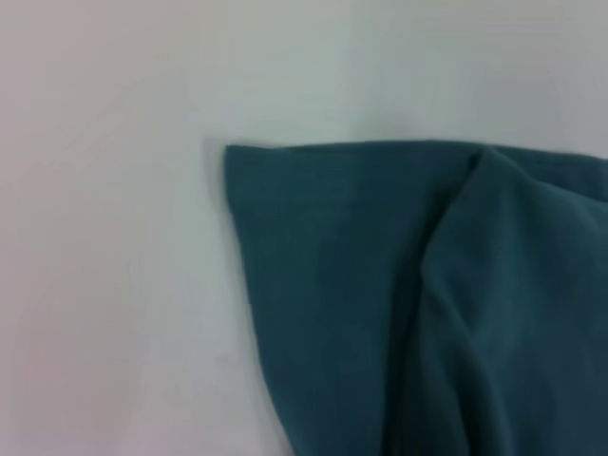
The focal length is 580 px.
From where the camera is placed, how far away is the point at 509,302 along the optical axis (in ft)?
0.656

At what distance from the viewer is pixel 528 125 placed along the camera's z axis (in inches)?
10.55

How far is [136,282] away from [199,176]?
0.043 m

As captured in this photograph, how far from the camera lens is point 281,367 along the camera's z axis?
196 millimetres

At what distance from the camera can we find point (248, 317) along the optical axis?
0.196 meters

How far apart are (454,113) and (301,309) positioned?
11.4 centimetres

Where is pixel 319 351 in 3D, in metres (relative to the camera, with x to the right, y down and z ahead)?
(0.008, 0.042, 0.202)

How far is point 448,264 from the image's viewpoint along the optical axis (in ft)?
0.658

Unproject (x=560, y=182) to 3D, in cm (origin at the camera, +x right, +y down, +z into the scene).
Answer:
(11.9, -2.2, 26.6)

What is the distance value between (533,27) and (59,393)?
0.263 meters

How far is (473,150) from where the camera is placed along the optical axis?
246 mm

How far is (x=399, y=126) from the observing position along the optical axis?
24.0 cm

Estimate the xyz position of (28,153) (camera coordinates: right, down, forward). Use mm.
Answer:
(-84, -25, 183)

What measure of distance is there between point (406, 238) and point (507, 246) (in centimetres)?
3.9

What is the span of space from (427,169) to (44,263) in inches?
5.74

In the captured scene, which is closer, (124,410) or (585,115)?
(124,410)

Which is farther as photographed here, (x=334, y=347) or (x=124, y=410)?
(x=334, y=347)

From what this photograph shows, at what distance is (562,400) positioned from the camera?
21.2 centimetres

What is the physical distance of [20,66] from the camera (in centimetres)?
18.8

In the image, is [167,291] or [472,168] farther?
[472,168]

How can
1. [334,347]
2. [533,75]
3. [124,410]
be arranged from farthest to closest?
[533,75], [334,347], [124,410]

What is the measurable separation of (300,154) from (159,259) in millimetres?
66

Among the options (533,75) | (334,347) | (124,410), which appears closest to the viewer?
(124,410)
